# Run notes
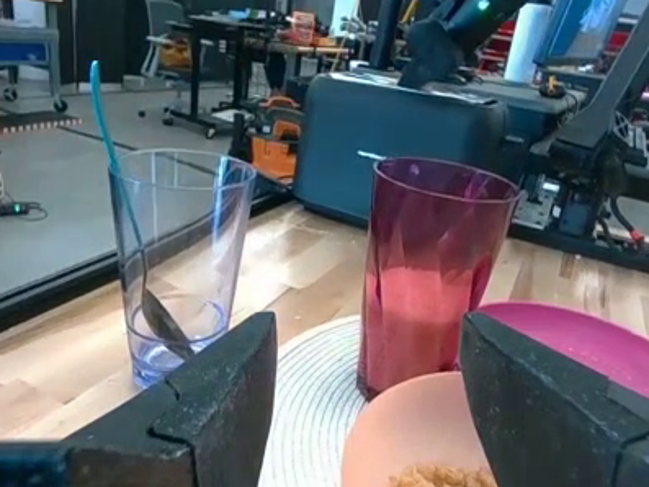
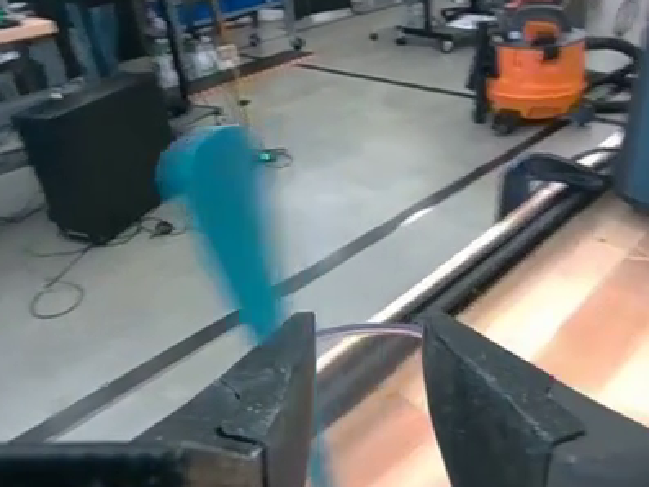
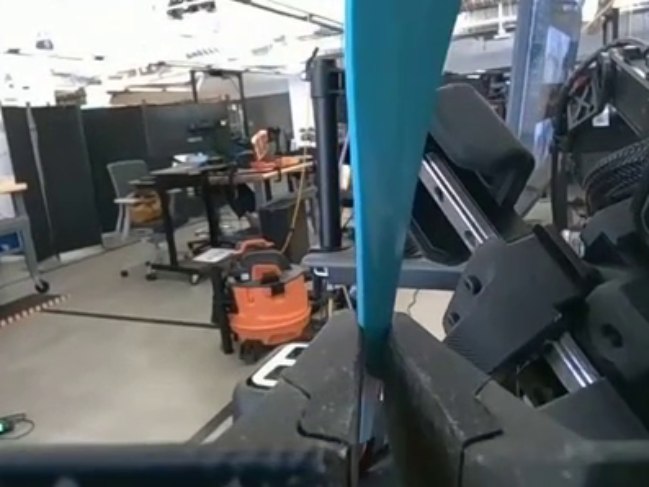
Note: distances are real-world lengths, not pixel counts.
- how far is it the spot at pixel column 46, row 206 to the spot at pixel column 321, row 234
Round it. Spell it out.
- four hundred thirty-one centimetres
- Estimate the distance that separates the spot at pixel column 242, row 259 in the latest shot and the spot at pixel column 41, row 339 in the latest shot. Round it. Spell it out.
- one hundred sixty-two centimetres
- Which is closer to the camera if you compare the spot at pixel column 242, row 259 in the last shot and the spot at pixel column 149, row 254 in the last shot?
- the spot at pixel column 242, row 259 in the last shot
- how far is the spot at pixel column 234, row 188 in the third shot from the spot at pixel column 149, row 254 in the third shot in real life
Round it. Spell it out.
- one hundred twenty centimetres
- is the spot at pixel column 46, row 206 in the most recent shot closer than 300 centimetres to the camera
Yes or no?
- no
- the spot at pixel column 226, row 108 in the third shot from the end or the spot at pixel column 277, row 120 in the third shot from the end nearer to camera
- the spot at pixel column 277, row 120 in the third shot from the end
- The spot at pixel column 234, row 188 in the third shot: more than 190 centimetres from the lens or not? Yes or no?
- yes
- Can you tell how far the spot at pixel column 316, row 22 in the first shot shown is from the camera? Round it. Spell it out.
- four hundred seventy-four centimetres
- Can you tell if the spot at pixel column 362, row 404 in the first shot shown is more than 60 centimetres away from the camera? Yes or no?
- no
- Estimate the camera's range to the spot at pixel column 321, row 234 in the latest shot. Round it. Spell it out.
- one hundred sixteen centimetres
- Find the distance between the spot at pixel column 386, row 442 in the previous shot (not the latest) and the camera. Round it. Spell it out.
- twenty-eight centimetres
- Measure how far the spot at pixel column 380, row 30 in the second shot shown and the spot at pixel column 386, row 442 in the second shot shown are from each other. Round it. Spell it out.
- five hundred six centimetres
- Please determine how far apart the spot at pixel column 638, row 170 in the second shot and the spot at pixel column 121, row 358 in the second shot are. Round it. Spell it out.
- one hundred fifty-four centimetres
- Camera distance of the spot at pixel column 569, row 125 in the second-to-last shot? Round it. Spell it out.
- two hundred sixty-four centimetres
